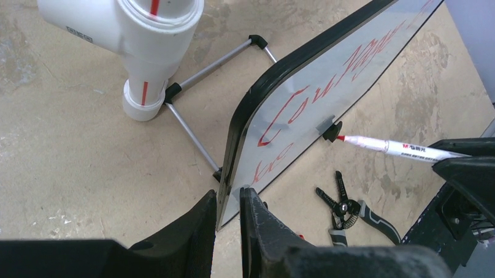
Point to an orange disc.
no orange disc in this image
